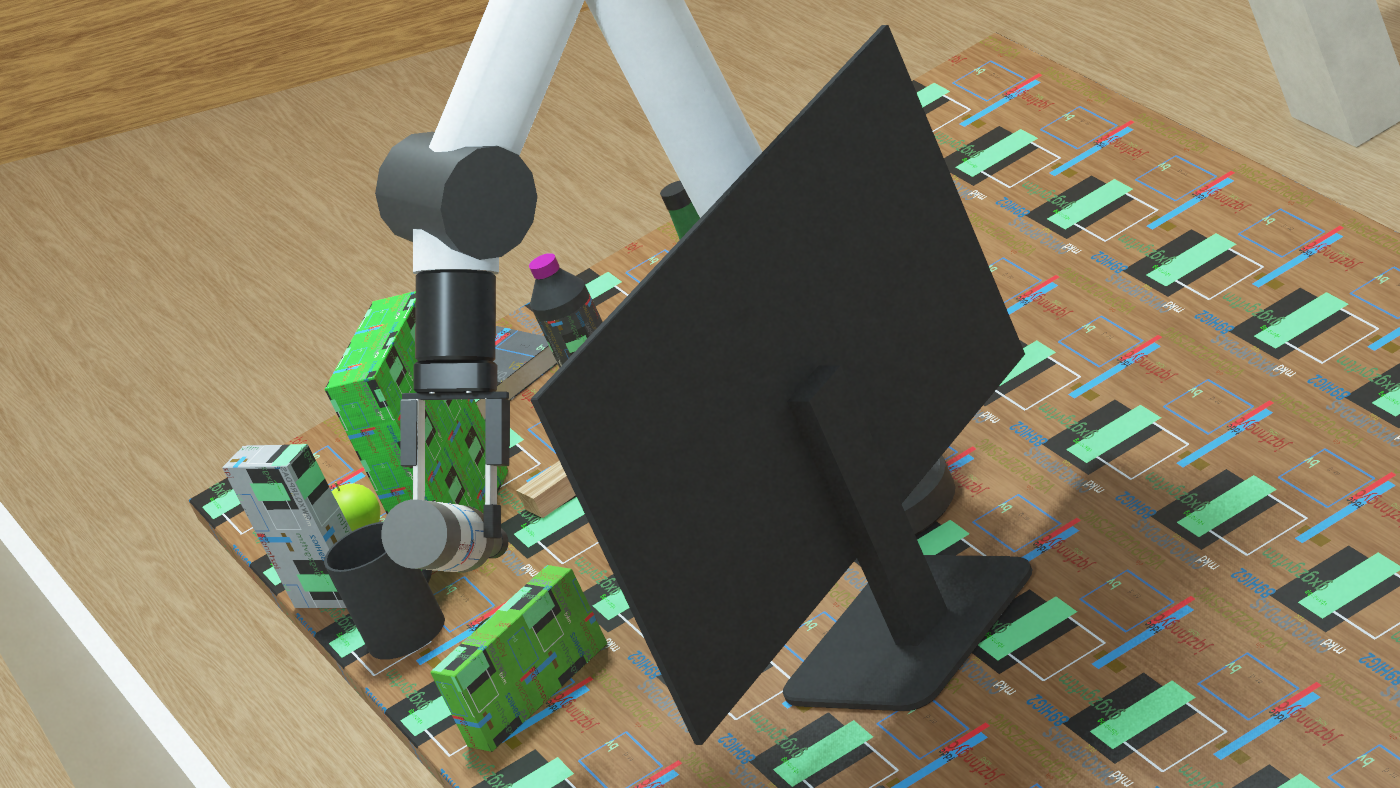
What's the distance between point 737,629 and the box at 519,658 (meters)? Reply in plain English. The distance from point 737,629 to the box at 519,658 is 0.38 metres.
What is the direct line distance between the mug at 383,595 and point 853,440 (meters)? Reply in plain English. In the real scene, the mug at 383,595 and point 853,440 are separated by 0.63 metres, point to point.
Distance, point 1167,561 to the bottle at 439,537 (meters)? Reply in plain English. Straight-line distance, point 1167,561 to the bottle at 439,537: 0.66 metres.
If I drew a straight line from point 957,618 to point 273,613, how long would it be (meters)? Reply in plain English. In the real scene, point 957,618 and point 273,613 are separated by 2.81 metres, point to point.
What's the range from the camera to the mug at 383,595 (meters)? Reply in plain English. The z-distance from the camera to the mug at 383,595 is 4.40 metres.
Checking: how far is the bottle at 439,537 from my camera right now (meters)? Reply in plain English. The image puts the bottle at 439,537 at a depth of 3.89 metres.
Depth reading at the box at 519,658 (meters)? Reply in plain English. The depth of the box at 519,658 is 4.22 metres.
